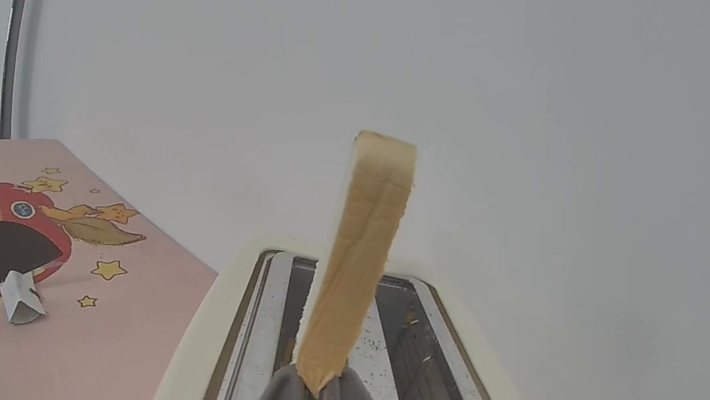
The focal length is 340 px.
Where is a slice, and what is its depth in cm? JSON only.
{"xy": [382, 166], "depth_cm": 6.4}
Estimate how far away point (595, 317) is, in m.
0.195
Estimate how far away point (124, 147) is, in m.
0.541
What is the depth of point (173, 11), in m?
0.439
